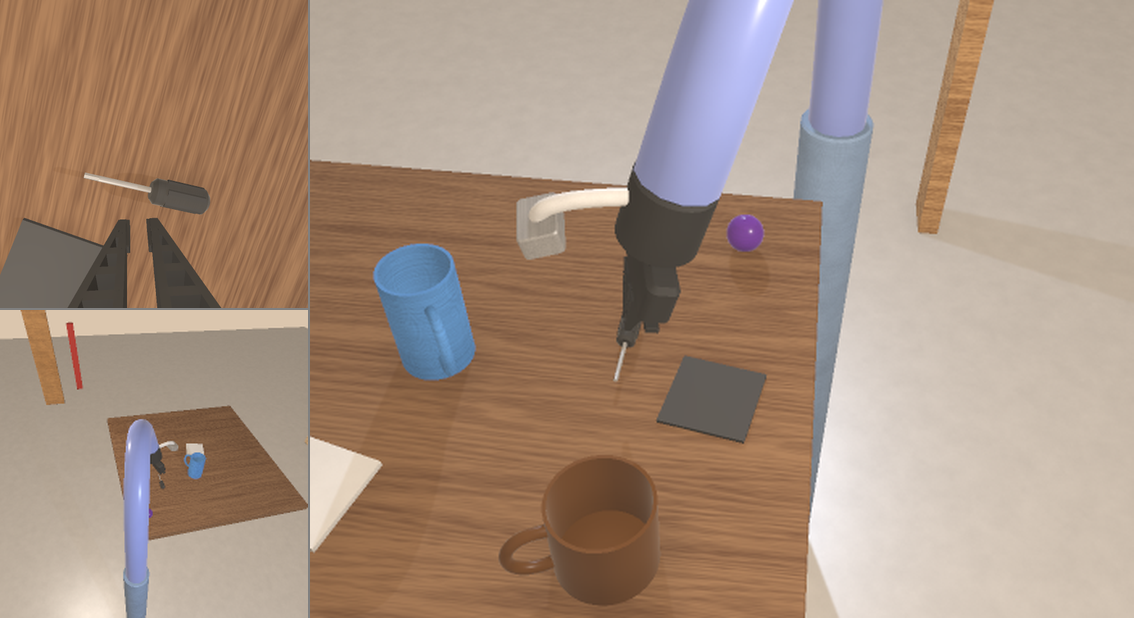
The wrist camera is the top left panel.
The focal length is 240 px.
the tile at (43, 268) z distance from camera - 0.171 m
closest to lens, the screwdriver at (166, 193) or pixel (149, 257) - the screwdriver at (166, 193)
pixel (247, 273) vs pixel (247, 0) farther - pixel (247, 273)
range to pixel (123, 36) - 0.155 m
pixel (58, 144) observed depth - 0.160 m
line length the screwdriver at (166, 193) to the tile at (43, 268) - 0.108 m
